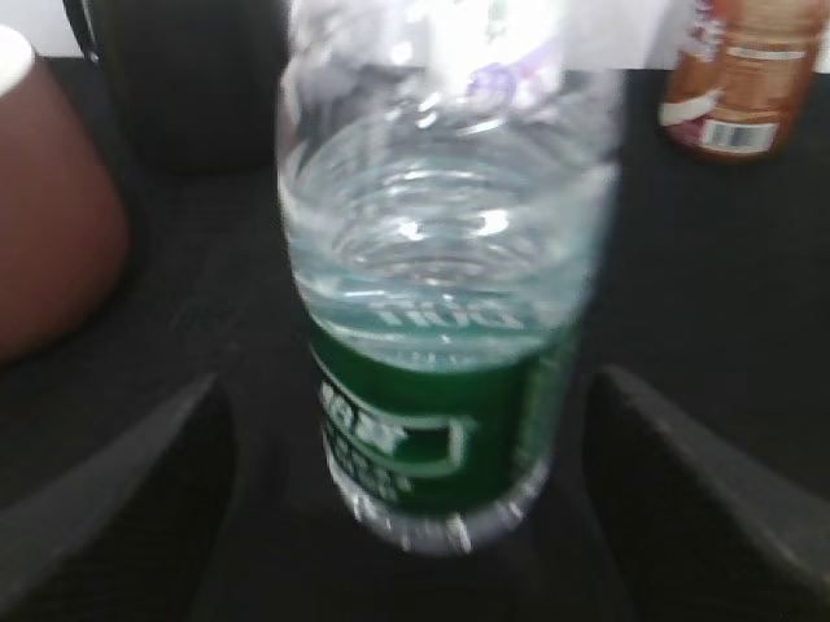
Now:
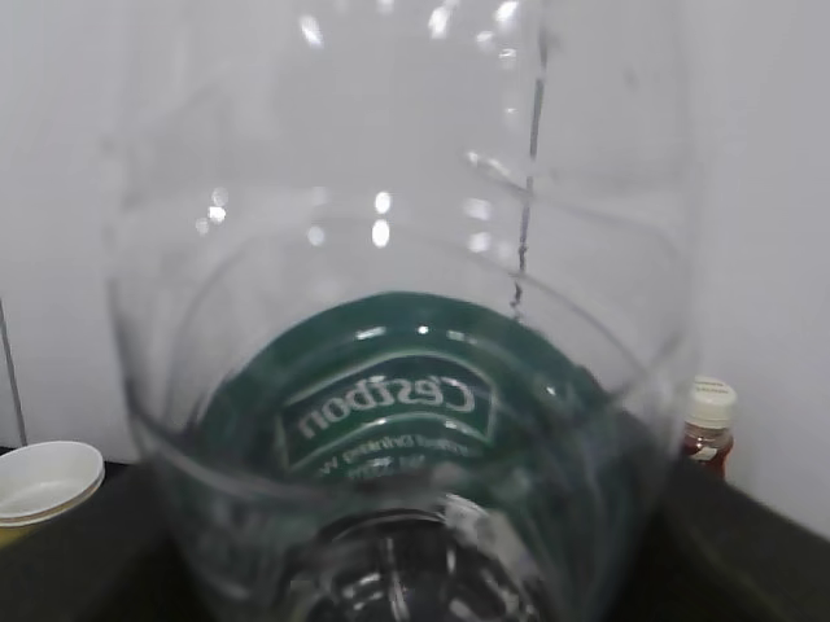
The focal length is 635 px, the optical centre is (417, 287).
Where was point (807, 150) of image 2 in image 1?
out of view
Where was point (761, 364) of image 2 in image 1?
out of view
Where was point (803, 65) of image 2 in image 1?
out of view
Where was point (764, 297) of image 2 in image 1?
out of view
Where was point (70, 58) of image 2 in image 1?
out of view
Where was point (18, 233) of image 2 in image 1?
out of view
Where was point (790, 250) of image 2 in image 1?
out of view
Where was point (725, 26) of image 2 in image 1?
out of view
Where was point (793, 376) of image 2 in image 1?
out of view
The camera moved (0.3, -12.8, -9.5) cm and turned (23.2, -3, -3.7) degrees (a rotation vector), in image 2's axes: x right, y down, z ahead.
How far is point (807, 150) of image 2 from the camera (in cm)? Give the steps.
In image 1: out of view, so can't triangulate
Depth by eye ~ 34.3 cm
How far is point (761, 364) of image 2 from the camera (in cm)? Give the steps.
In image 1: out of view, so can't triangulate
Depth by eye ~ 38.3 cm
